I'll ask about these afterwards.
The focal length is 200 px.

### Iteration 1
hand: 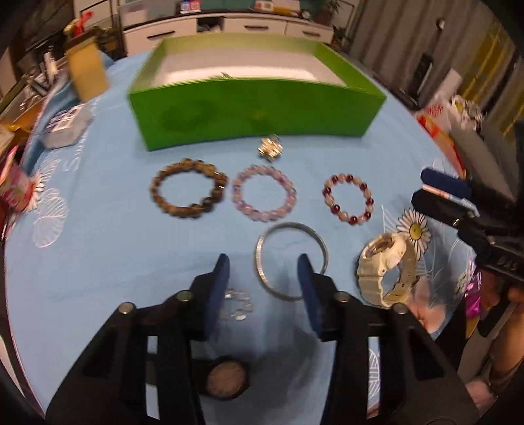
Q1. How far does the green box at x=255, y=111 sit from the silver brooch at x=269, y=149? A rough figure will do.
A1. 40 mm

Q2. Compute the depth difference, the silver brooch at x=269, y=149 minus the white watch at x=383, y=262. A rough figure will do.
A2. 65 mm


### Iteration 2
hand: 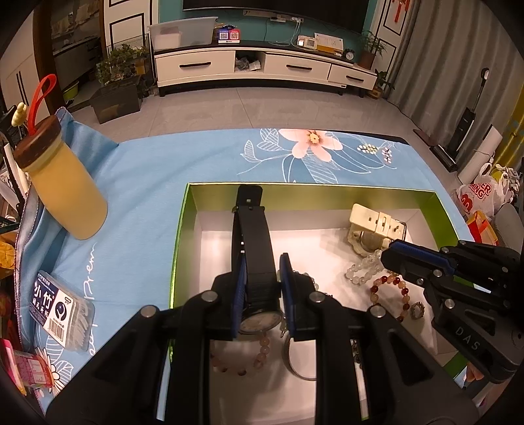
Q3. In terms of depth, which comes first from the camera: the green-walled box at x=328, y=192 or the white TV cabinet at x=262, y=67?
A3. The green-walled box

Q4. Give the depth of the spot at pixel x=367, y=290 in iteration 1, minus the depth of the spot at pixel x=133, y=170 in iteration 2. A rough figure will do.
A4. -103 mm

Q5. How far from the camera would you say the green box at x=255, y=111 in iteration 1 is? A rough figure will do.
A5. 175 mm

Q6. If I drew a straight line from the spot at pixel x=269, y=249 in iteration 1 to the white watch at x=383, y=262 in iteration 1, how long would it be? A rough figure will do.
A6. 88 mm

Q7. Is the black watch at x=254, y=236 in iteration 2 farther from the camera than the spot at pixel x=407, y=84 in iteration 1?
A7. No

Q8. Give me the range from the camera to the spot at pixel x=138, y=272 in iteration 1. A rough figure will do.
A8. 127 mm

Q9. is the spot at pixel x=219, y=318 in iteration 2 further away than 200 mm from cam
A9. No

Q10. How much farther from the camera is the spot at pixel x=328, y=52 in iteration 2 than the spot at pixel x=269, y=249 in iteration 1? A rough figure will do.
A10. 1251 mm

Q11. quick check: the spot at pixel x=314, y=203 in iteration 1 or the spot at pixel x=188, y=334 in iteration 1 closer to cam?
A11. The spot at pixel x=188, y=334 in iteration 1

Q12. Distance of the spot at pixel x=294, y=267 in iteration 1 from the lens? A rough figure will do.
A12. 148 mm

